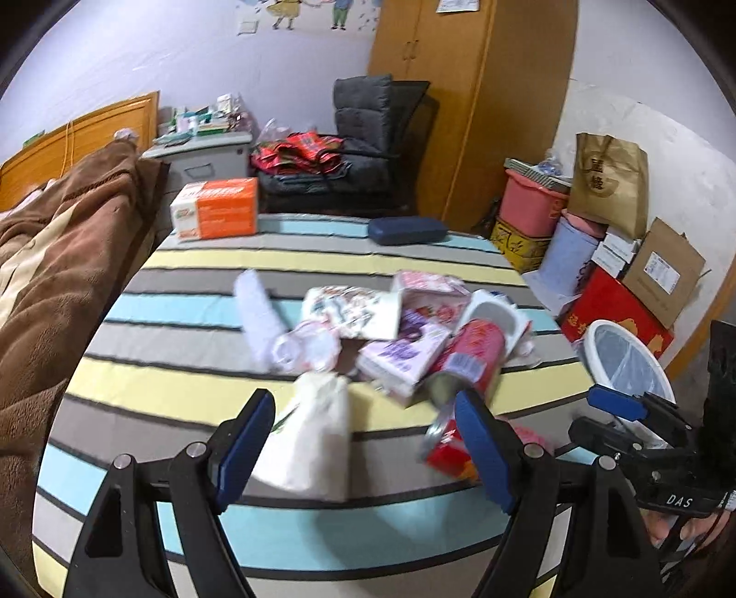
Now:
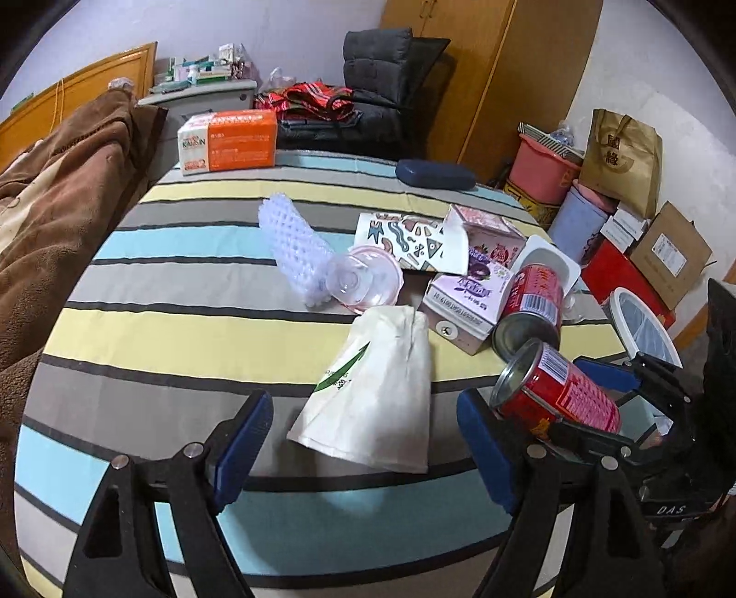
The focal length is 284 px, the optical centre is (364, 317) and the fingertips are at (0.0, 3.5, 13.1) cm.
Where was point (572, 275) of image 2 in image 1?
[521, 323]
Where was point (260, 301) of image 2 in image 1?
[232, 363]
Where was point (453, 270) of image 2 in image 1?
[382, 337]
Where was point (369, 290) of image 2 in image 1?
[309, 359]
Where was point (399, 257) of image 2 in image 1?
[335, 329]
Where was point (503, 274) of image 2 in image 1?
[436, 334]
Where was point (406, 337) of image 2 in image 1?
[323, 399]
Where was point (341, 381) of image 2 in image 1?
[280, 429]
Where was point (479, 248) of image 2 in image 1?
[422, 309]
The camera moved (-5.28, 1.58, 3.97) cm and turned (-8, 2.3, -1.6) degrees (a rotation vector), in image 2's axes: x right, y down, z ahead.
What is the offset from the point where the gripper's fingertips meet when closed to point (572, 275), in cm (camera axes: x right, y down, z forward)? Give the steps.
In image 1: (521, 323)
Lens distortion: too large to triangulate
Estimated depth ≈ 20.8 cm
Right of the camera ≈ 19.2 cm
Down from the camera ≈ -3.9 cm
Offset = (right, down, depth) - fingertips = (19.2, -3.9, 20.8) - (0.0, 3.5, 13.1) = (19.2, -7.4, 7.7) cm
Between the fingers? no
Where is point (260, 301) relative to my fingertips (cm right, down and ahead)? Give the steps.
In image 1: (232, 363)
Lens distortion: too large to triangulate
Estimated depth ≈ 17.7 cm
Right of the camera ≈ -6.8 cm
Down from the camera ≈ -1.1 cm
Offset = (right, down, depth) - fingertips = (-6.8, -1.1, 17.7) - (0.0, 3.5, 13.1) = (-6.8, -4.6, 4.6) cm
Between the fingers? no
